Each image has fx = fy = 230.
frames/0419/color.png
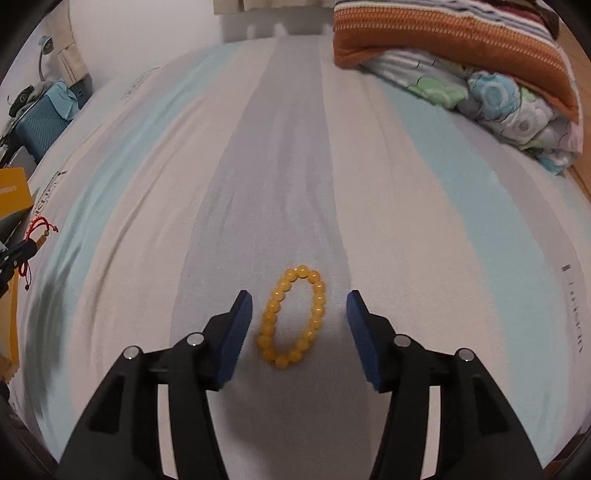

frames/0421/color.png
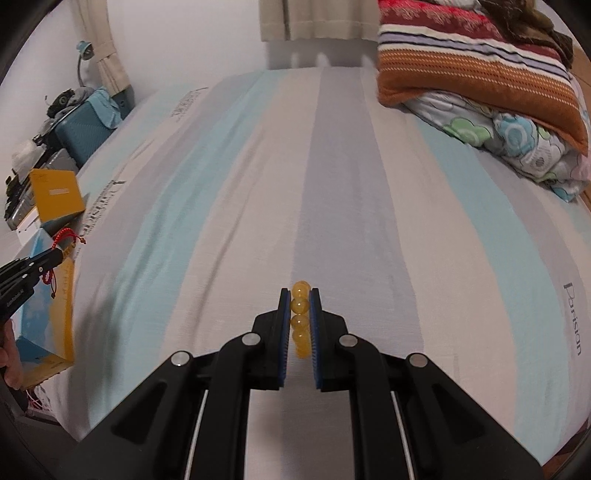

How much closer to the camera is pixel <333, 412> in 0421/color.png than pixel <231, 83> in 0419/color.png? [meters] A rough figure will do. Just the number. 0.25
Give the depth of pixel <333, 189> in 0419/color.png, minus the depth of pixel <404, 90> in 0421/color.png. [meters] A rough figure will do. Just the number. -0.26
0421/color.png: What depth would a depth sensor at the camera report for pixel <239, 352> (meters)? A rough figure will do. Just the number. 0.07
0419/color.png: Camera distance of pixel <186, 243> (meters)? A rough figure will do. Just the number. 0.20
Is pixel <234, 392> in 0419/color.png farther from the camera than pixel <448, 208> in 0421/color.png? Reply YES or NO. NO
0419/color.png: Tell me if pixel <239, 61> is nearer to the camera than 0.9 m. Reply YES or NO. YES
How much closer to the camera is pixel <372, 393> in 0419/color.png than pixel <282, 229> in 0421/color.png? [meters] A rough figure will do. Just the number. 0.18
